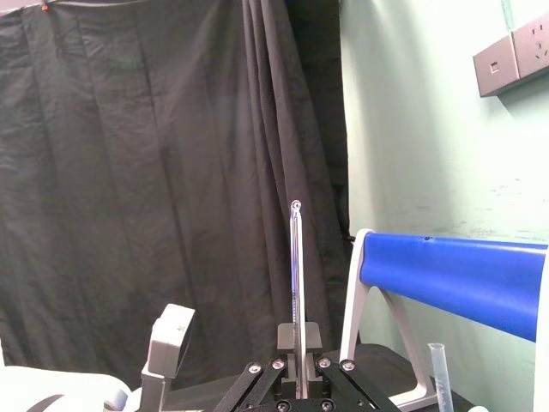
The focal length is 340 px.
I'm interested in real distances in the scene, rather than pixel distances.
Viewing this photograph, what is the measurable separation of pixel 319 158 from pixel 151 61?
2.320 ft

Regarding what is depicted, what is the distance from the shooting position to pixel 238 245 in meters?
1.143

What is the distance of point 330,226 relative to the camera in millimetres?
893

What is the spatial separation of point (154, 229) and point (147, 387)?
3.076 ft

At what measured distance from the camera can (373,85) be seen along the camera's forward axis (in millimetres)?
1087

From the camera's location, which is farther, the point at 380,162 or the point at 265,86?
the point at 380,162

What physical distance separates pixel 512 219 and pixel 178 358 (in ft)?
2.319

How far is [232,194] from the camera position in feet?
3.773

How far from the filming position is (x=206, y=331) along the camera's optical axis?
45.14 inches

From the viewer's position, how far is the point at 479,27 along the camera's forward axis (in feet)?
2.254

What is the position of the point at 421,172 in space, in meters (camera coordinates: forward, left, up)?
(0.932, -0.398, 0.109)

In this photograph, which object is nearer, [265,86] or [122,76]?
[265,86]

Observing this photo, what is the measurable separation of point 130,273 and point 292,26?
1.014 metres

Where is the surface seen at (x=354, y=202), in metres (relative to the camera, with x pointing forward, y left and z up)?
(1.351, -0.307, 0.034)

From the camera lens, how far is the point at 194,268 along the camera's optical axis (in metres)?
1.148

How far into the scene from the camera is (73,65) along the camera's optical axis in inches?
45.29

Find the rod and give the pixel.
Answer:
(294, 275)

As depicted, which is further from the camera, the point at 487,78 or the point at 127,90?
the point at 127,90
